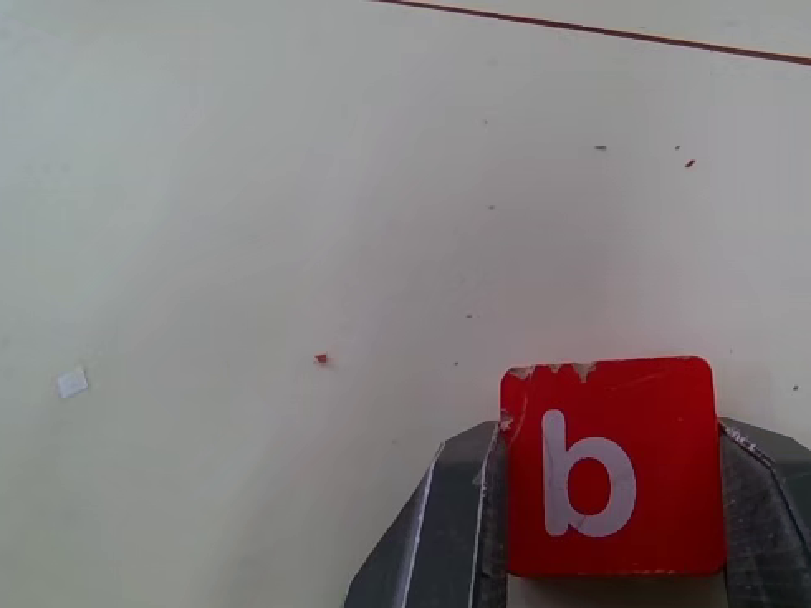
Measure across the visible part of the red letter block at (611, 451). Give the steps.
Actual size ≈ 3.1 cm
Edge pixels: (606, 361), (618, 571)
Size in pixels = sqrt((618 - 606)^2 + (571 - 361)^2) = 210 px
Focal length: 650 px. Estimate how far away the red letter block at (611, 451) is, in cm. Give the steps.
Distance from the camera = focal length * actual size / size in pixels = 650 * 3.1 / 210 = 9.6 cm
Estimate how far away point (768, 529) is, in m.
0.073
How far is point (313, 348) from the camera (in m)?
0.125
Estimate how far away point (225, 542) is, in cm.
11.4
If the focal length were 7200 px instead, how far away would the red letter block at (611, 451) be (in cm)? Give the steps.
Distance from the camera = focal length * actual size / size in pixels = 7200 * 3.1 / 210 = 106.3 cm
